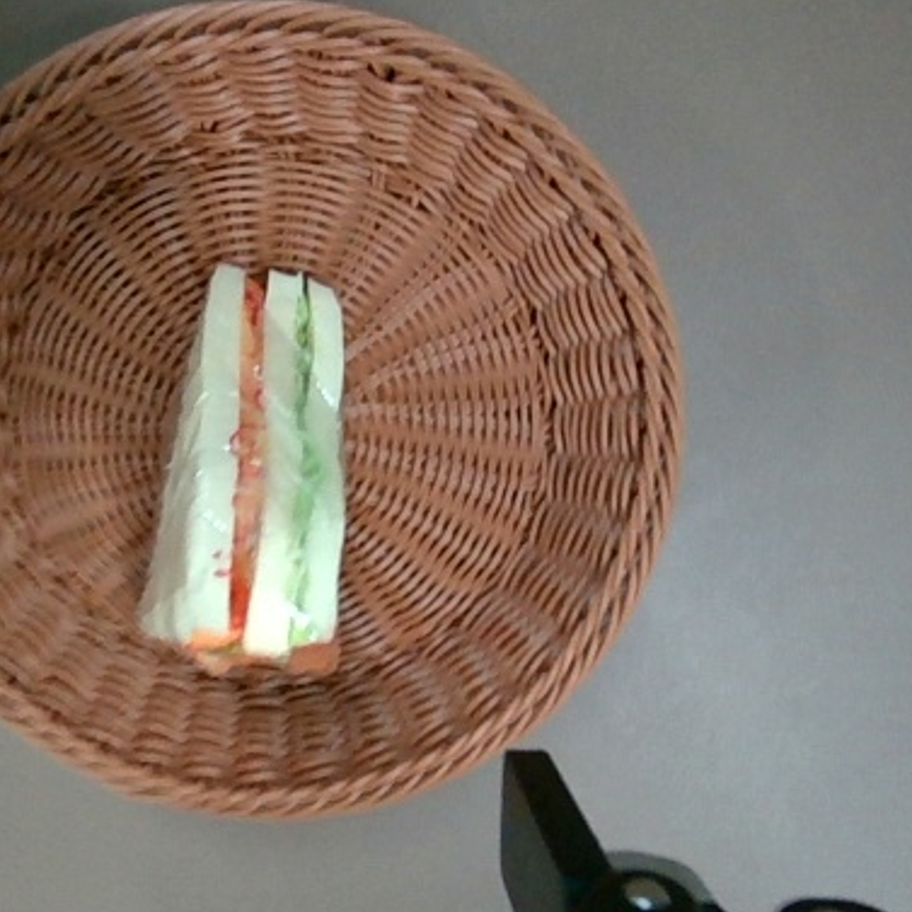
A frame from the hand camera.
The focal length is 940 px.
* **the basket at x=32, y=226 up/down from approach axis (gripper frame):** up by 10.5 centimetres
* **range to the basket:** 34.7 centimetres
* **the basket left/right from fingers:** left by 10.5 centimetres
